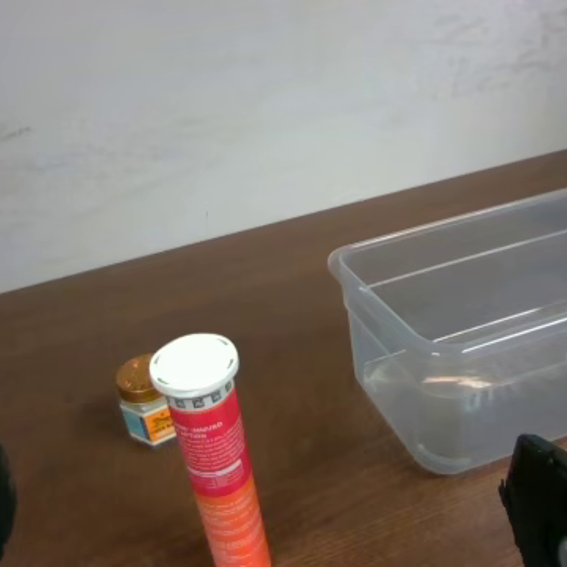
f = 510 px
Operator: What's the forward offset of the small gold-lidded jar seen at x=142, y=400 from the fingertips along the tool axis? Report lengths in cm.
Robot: 19.3
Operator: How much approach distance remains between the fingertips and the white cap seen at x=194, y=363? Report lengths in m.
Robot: 0.083
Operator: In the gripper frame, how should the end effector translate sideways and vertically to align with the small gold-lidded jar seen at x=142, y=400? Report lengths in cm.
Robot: left 7.8, then down 14.1
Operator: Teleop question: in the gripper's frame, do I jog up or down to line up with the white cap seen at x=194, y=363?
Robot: down
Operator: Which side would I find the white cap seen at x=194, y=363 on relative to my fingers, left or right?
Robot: left
